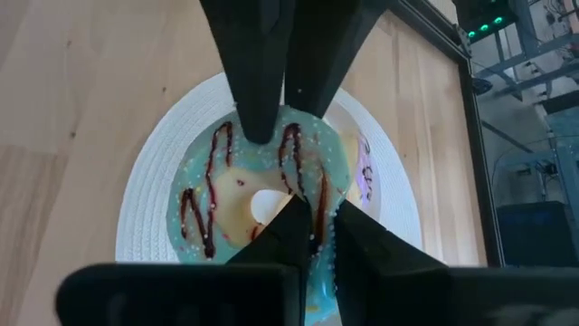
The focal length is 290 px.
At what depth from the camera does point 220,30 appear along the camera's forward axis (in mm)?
97

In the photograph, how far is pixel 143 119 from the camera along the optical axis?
0.23m

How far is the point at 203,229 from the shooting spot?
0.11 meters

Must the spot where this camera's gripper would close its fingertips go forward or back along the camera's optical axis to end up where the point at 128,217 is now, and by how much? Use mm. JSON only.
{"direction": "forward", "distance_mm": 97}

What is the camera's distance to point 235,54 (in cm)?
9.7

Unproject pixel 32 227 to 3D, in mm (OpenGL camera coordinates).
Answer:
(-156, -40, -176)

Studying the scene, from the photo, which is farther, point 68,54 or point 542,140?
point 542,140

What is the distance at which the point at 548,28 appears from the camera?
109.70 inches

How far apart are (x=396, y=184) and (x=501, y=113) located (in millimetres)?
3614

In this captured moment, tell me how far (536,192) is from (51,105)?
13.621ft

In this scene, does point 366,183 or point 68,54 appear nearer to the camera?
point 68,54

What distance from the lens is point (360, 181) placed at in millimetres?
275

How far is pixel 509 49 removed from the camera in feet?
10.04

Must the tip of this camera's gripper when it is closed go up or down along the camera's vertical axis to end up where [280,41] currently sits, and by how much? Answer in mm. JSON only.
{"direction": "up", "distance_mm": 56}

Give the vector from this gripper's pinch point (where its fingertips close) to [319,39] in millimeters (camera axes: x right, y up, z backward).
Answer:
(2, 68, -9)

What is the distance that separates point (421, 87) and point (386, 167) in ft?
0.68

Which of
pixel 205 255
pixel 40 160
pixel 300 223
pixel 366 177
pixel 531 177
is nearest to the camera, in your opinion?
pixel 300 223

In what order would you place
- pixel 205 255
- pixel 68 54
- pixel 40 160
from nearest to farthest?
1. pixel 205 255
2. pixel 40 160
3. pixel 68 54

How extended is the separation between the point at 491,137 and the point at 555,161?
0.59 metres

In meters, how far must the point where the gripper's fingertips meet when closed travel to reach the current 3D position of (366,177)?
0.18

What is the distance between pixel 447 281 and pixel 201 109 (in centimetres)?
24.8

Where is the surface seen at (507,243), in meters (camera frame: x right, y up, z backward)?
(2.023, -0.753, -2.675)

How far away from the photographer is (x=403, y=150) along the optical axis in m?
0.44

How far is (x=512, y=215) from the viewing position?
8.884ft

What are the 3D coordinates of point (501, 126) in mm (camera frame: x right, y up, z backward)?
(2297, 378, -3129)

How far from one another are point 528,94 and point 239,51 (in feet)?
14.88

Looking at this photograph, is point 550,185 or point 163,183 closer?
point 163,183
